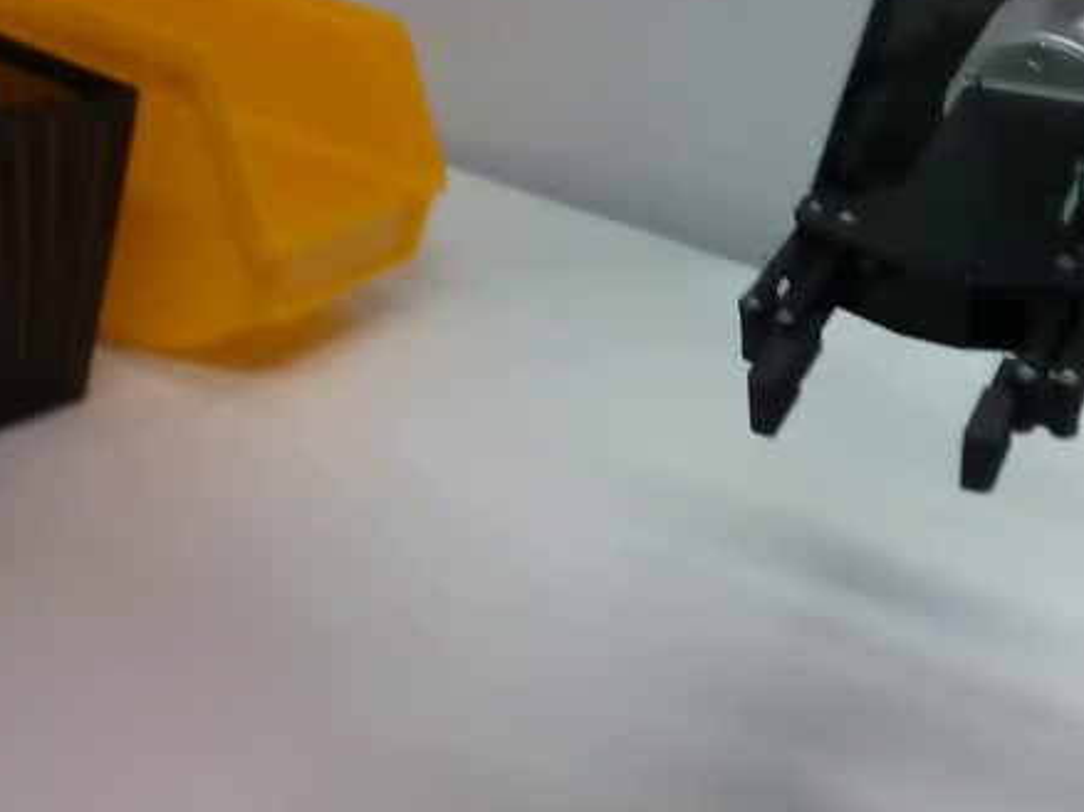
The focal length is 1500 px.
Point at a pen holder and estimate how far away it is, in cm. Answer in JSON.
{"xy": [55, 125], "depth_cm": 43.4}
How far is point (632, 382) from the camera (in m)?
0.651
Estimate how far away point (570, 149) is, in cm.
90.1
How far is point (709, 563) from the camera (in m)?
0.520
